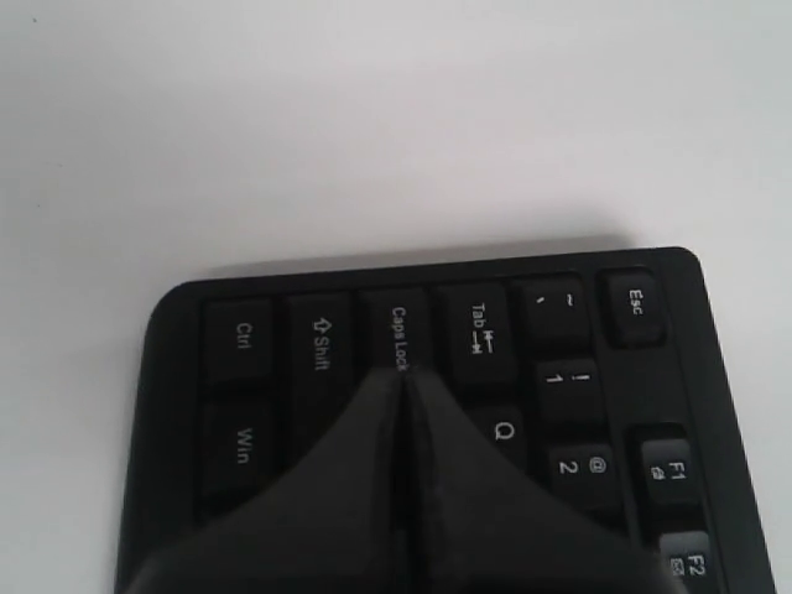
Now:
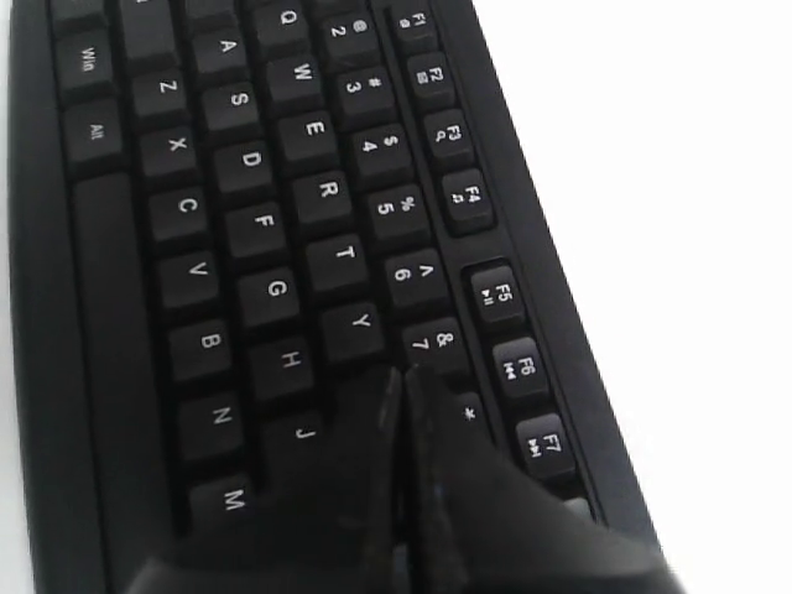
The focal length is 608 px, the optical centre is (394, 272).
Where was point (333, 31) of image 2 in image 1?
[561, 465]
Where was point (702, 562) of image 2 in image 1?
out of view
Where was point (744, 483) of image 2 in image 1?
out of view
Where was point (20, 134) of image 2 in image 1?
[142, 528]
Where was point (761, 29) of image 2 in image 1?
out of view
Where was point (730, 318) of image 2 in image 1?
out of view
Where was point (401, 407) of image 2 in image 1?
on the gripper
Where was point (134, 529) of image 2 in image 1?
out of view
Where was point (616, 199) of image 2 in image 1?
out of view
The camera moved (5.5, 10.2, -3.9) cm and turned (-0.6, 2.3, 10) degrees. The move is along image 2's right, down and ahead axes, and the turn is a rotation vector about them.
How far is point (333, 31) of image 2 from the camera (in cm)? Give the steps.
Match in image 1: (561, 465)
Lens distortion: small
With the camera's turn undone = (561, 465) rotated by (0.6, -2.3, -10) degrees = (565, 427)
Parallax in y = 427 − 31 = 396 px
Pixels from centre = 427 − 272 = 155 px
Depth = (focal length × move down − pixels from centre × move ahead) ÷ parallax = (608 × 10.2 − 155 × (-3.9)) ÷ 396 = (6201.6 − (-604.5)) ÷ 396 = 6806.1 ÷ 396 = 17.2 cm
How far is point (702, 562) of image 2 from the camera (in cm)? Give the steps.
Match in image 1: out of view, so can't triangulate
Depth by eye ≈ 15.7 cm
